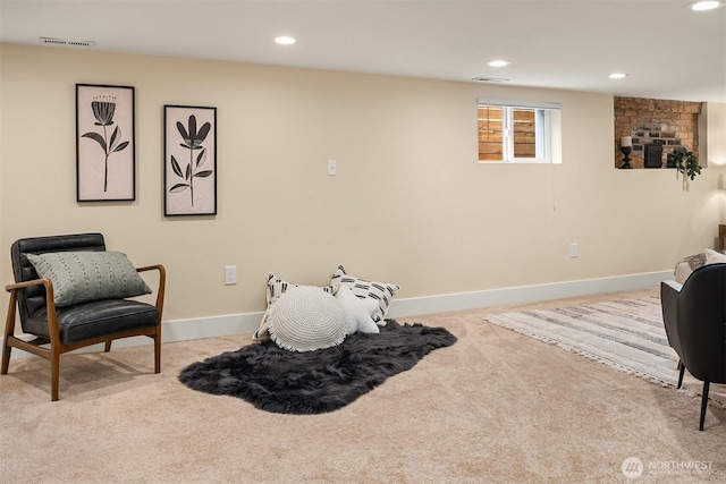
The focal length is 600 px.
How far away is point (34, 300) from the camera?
340cm

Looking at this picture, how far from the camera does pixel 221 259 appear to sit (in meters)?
4.44

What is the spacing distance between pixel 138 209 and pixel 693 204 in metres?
5.76

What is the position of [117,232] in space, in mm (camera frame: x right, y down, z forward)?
(-1683, -62, 4121)

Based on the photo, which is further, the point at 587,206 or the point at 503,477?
the point at 587,206

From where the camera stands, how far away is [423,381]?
329 cm

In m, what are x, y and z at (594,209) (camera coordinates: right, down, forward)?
(2.33, -0.33, 6.04)

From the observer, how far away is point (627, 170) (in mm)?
6227

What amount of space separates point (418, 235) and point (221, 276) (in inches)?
67.4

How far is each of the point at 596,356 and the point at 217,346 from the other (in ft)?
8.10

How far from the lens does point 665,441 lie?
7.94 feet

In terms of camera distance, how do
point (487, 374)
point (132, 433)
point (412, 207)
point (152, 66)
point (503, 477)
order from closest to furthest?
1. point (503, 477)
2. point (132, 433)
3. point (487, 374)
4. point (152, 66)
5. point (412, 207)

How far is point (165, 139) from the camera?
4207 millimetres

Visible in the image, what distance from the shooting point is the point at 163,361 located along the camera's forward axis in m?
3.77

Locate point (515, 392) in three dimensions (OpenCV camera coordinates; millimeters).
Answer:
(779, 770, 3068)

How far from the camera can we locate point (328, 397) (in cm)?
299

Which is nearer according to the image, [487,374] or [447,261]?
[487,374]

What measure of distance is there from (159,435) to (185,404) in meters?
0.40

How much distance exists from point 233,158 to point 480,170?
7.39 feet

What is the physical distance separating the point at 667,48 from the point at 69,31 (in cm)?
386

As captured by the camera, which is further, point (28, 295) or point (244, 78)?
point (244, 78)

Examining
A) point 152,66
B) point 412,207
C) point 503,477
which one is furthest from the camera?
point 412,207

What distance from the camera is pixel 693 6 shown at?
3223 mm
